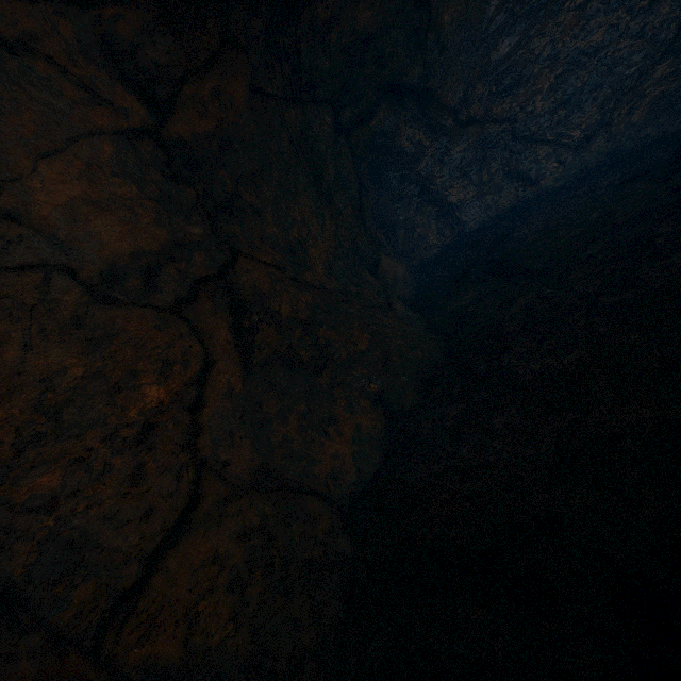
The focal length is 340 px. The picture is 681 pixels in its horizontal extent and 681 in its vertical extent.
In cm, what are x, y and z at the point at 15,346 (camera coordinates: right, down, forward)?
(-198, 4, 207)

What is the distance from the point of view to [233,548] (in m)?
2.19

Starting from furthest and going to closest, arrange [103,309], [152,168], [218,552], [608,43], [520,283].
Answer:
[608,43]
[520,283]
[152,168]
[103,309]
[218,552]

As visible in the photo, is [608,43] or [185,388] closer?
[185,388]

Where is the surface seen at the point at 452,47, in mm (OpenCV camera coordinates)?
(2000, -5223, 6066)

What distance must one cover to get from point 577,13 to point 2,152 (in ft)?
27.0

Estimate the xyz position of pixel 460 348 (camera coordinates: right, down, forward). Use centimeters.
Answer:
(140, 9, 397)

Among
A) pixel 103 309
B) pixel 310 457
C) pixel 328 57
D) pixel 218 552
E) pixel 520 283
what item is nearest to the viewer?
pixel 218 552

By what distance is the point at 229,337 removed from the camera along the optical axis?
3.30m

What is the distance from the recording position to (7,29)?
2.38 metres

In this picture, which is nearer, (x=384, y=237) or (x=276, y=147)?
(x=276, y=147)

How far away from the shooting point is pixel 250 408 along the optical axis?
10.2 ft

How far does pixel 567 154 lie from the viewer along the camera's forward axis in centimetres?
640

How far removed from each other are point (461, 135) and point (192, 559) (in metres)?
8.06

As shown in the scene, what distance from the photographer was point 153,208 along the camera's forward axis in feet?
11.1

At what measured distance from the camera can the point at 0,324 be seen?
6.78ft

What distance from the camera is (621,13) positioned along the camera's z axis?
213 inches

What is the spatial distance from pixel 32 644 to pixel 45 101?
3481 mm

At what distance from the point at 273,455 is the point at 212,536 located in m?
0.87

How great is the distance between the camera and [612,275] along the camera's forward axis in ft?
10.9

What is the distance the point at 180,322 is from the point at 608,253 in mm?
4380

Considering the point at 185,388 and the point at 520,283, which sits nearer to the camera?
the point at 185,388

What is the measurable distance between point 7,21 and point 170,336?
2413mm
